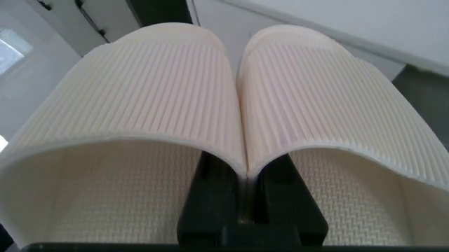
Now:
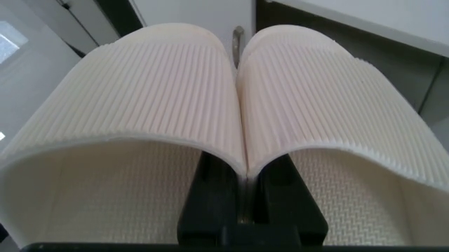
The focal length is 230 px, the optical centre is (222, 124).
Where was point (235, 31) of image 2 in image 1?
hidden
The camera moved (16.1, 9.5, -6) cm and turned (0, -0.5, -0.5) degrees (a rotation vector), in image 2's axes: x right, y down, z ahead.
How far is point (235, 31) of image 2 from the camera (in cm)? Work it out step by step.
Match in image 1: hidden, so can't triangulate
Depth by eye ≈ 36.0 cm
